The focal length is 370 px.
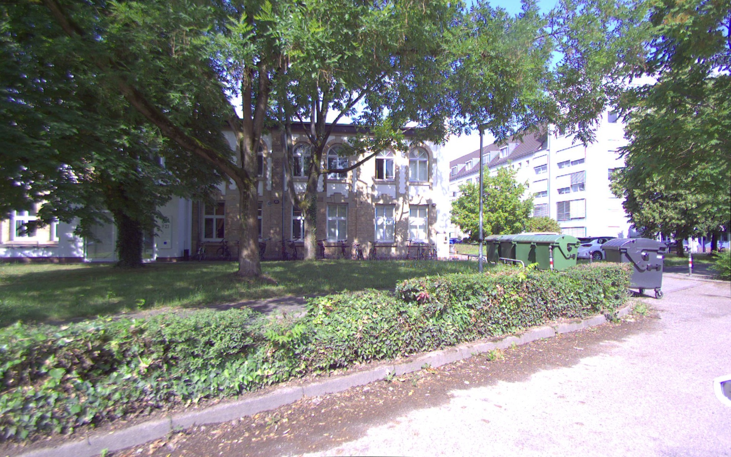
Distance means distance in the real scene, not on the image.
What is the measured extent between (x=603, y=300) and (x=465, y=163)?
222 feet

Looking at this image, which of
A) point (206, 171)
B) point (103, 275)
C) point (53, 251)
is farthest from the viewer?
point (53, 251)

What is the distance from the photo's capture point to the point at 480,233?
39051mm

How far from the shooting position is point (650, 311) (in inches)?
282

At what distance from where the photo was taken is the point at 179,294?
7387 mm

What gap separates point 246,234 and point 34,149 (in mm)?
13673

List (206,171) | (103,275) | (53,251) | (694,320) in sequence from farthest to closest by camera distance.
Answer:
(53,251) → (206,171) → (103,275) → (694,320)

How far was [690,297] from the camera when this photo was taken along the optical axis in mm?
8858

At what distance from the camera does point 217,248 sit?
71.1 feet

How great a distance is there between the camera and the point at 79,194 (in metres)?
9.59

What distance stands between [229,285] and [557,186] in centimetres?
4773

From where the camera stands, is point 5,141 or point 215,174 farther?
point 215,174

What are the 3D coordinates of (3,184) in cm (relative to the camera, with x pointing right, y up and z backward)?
(-863, 106, -888)

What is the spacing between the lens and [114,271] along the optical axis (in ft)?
39.8

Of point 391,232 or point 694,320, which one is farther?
point 391,232

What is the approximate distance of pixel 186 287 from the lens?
832 centimetres

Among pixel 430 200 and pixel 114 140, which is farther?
pixel 430 200

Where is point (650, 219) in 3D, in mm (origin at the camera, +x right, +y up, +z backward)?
(19869, 763, -26377)

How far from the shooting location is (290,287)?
27.3ft

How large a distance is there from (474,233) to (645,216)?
55.1 ft

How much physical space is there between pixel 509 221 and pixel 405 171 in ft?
59.6

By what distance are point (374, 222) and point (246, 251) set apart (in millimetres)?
7769

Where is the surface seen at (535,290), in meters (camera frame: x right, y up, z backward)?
(2.40, -0.81, -5.37)
